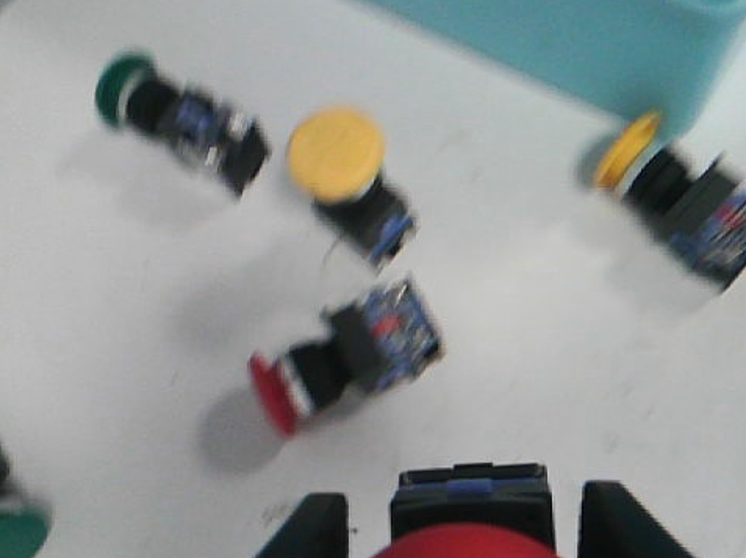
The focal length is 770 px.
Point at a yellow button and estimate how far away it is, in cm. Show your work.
Position in the image: (337, 146)
Opposite edges: (305, 190), (367, 115)
Size in pixels = sqrt((367 - 305)^2 + (190 - 115)^2) = 97 px
Physical size ≈ 4.0 cm
Depth = focal length * physical size / size in pixels = 770 * 4.0 / 97 = 31.8 cm
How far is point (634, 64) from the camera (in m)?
0.34
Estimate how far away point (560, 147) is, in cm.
38.7
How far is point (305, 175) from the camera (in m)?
0.31
